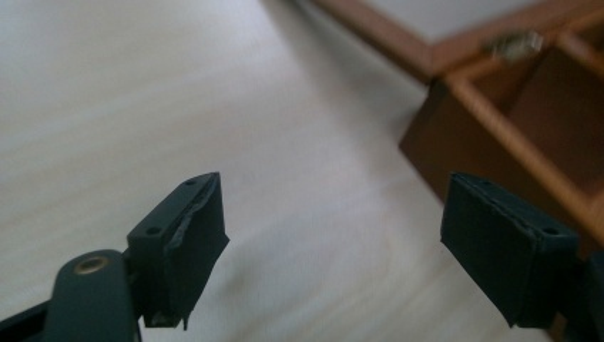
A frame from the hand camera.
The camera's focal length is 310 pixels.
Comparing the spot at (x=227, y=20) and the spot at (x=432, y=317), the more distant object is the spot at (x=227, y=20).
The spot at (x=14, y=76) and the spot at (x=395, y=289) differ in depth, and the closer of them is the spot at (x=395, y=289).
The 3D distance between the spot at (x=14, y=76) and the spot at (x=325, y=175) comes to 17.5 centimeters.
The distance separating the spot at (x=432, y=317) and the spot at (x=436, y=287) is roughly 1.2 centimeters.
